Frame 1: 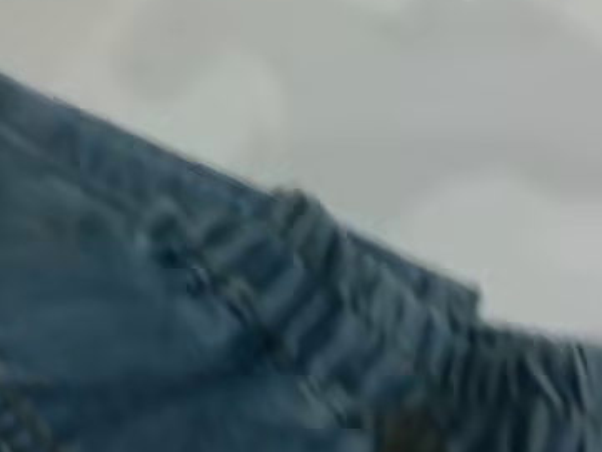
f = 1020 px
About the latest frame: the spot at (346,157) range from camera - 0.36 meters
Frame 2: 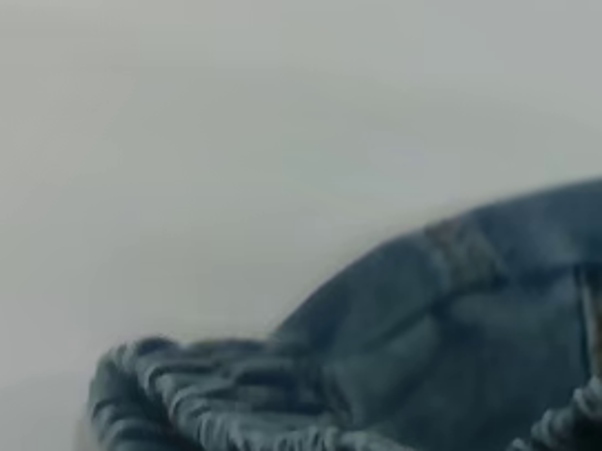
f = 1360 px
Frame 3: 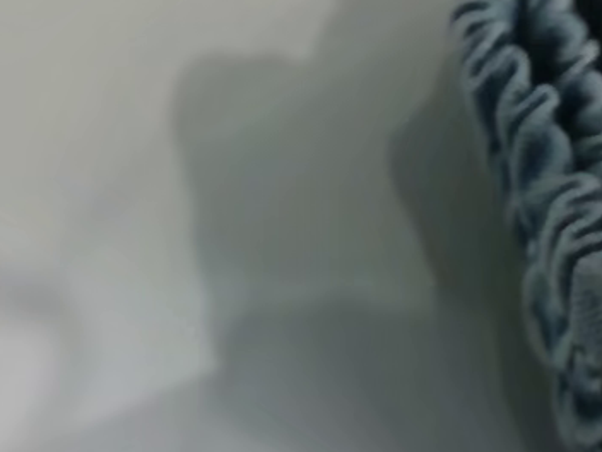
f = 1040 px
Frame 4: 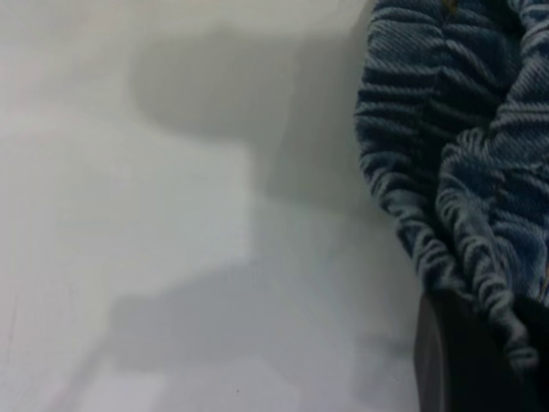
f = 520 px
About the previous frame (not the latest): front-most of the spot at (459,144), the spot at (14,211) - the spot at (14,211)
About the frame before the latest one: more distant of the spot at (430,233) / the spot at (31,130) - the spot at (430,233)
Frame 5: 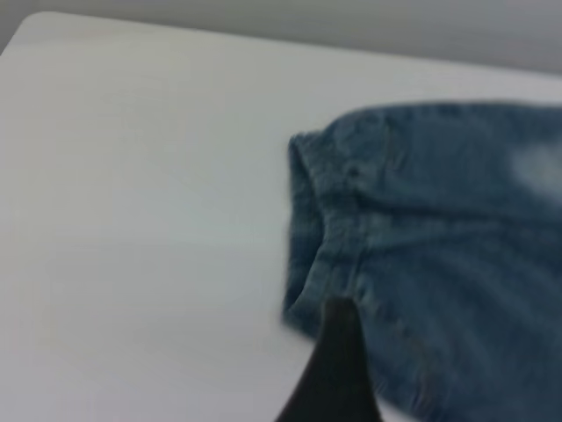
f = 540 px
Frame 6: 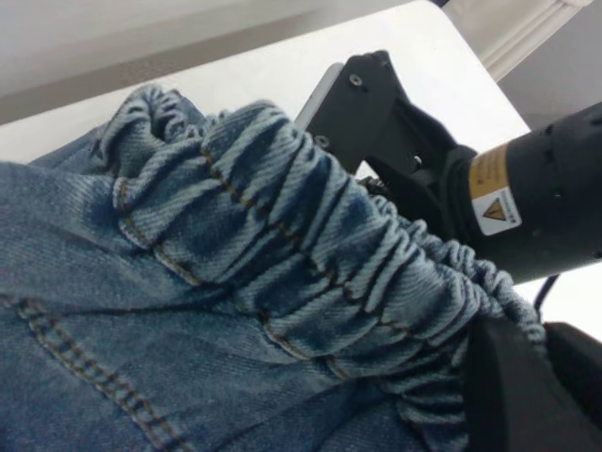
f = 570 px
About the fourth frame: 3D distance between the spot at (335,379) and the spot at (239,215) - 0.06 meters
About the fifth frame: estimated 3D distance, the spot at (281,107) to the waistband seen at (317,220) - 0.18 meters
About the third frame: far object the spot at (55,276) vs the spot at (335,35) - the spot at (335,35)
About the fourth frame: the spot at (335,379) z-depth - 0.17 meters
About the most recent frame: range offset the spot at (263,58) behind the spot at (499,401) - 0.37 meters
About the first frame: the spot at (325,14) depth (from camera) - 0.40 meters
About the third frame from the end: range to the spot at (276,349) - 0.17 meters
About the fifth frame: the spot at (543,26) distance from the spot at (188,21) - 0.50 meters
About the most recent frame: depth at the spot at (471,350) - 0.13 meters
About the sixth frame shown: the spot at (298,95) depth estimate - 0.47 meters
